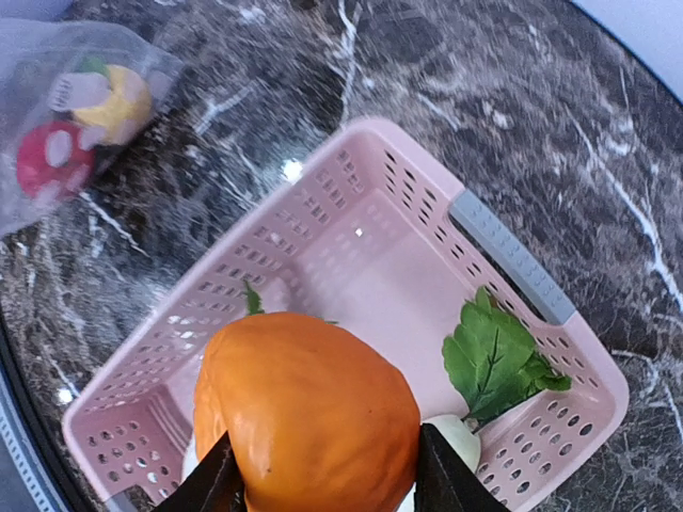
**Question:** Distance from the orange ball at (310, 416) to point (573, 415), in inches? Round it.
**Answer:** They're about 7in apart.

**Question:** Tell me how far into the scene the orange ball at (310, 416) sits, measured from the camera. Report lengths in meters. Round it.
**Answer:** Its depth is about 0.07m.

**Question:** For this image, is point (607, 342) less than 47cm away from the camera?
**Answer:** Yes

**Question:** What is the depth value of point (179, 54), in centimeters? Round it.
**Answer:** I'd say 32cm.

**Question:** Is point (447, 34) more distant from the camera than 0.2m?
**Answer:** Yes

